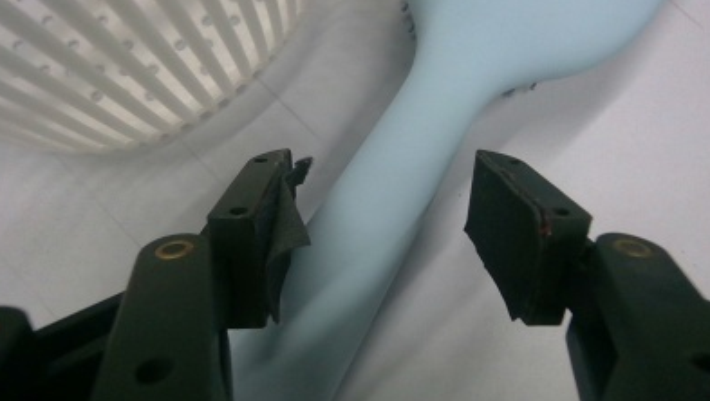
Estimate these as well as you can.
- Along the viewing direction, how far away is the spot at pixel [261, 136]? Report lengths in cm. No need to be exact. Just the number.
= 12
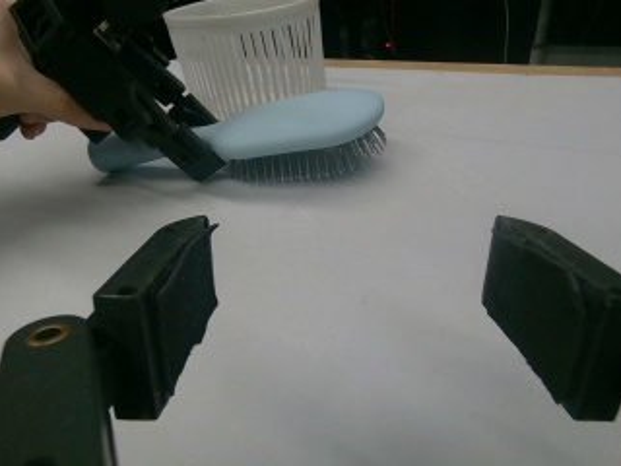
- Along the viewing direction, how far away is the spot at pixel [119, 309]? Report lengths in cm. No need to be exact. Just the number.
= 7
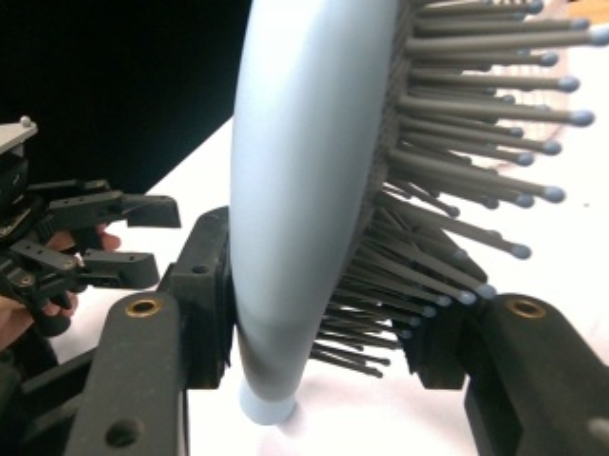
- Along the viewing direction, how far away is the spot at pixel [516, 342]? Report lengths in cm. No need to be exact. Just the number.
= 7
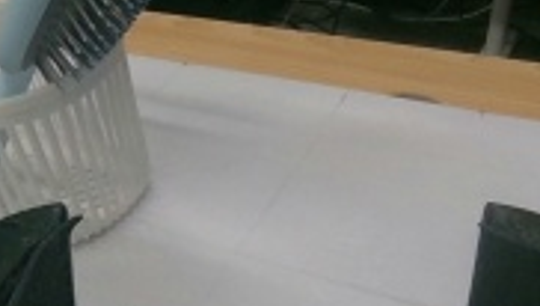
- Along the viewing direction, how far away is the spot at pixel [538, 84]? Report lengths in cm. No need to be exact. Just the number.
= 43
